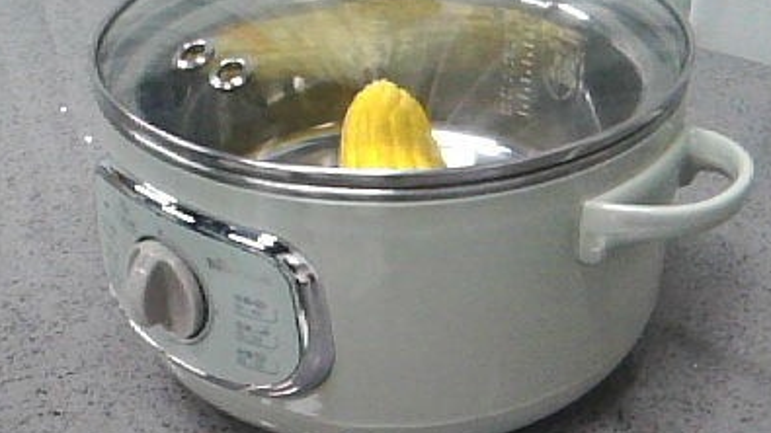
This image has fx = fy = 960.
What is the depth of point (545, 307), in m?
0.348
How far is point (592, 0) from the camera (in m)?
0.413
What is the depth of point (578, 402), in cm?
43.1
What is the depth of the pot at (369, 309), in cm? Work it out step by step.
Actual size ≈ 23.4 cm
Edges: (96, 195), (748, 185)
Size in the image = sqrt((748 - 96)^2 + (195 - 185)^2) = 652 px
Distance from the camera = focal length * actual size / size in the image = 960 * 23.4 / 652 = 34.5 cm
